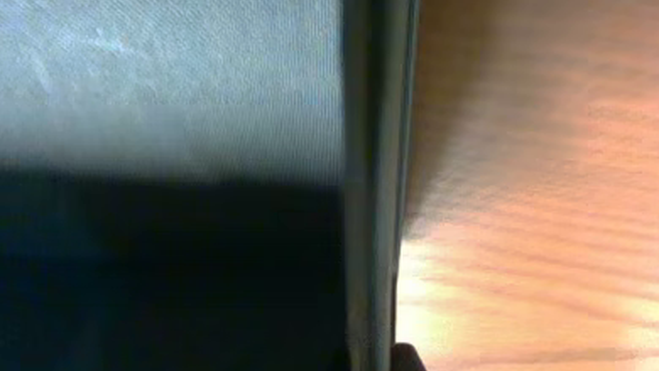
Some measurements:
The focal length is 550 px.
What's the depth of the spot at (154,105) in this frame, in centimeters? 13.1 centimeters
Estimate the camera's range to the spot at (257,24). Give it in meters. 0.112 meters
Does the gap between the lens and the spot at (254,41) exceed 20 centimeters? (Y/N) N
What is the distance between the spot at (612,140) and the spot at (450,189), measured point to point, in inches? 1.5 inches
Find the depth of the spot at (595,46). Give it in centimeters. 10.4 centimeters
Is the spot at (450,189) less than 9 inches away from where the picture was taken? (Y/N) Y
